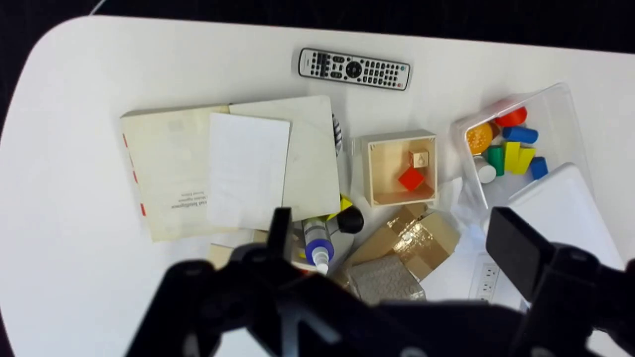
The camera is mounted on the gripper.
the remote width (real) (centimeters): 5
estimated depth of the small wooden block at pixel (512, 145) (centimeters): 74
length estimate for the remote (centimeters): 21
